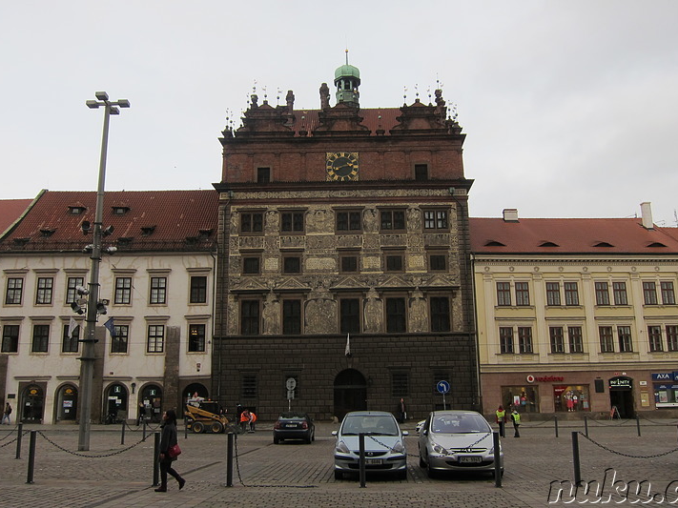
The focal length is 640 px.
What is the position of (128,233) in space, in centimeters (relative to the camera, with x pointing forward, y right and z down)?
(4568, -1498, -142)

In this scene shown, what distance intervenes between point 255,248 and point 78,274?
12.3 meters

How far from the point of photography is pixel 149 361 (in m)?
42.6

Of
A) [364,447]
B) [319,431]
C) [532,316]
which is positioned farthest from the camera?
[532,316]

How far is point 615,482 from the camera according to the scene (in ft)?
48.1

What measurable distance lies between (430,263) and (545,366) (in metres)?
10.3

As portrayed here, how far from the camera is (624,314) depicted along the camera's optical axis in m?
44.0

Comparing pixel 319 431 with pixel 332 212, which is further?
pixel 332 212

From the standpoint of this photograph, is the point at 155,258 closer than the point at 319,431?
No

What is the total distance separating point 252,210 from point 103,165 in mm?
19942

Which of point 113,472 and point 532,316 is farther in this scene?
point 532,316

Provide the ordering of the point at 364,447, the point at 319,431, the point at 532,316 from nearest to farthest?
the point at 364,447, the point at 319,431, the point at 532,316

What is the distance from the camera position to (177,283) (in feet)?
143

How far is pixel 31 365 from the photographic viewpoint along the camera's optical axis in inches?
1689

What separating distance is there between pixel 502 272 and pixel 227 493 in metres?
33.6

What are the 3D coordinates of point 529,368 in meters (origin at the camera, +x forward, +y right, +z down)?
(42.88, 12.72, 7.63)

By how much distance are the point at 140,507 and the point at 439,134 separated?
1485 inches

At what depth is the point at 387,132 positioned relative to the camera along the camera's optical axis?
46.8 metres

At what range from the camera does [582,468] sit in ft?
56.6

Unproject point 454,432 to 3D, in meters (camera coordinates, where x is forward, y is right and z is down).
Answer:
(16.33, 2.93, 4.53)

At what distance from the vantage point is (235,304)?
42.9 meters

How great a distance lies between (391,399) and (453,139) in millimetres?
18538

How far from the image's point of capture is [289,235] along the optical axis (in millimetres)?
43810
